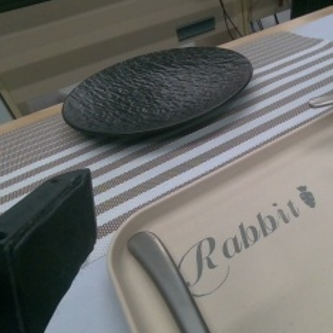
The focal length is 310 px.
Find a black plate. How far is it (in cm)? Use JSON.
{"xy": [157, 91], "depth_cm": 35.0}
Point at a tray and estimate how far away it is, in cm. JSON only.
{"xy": [328, 262], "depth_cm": 16.0}
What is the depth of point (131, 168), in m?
0.256
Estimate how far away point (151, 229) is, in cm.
19.6
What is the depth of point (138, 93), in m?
0.355
